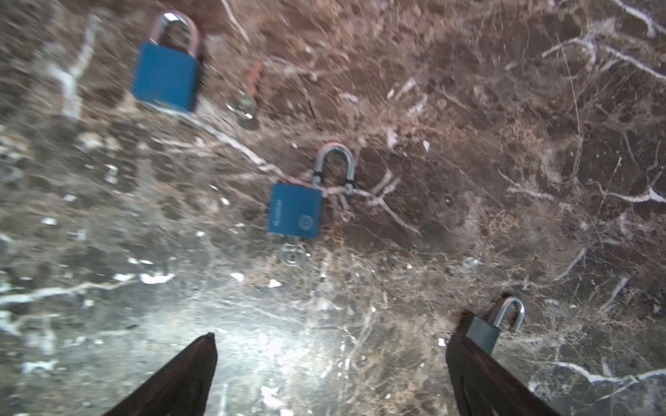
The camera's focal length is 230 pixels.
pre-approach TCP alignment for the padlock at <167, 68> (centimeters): 10.9 left, then 10.0 up
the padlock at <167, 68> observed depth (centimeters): 16.0
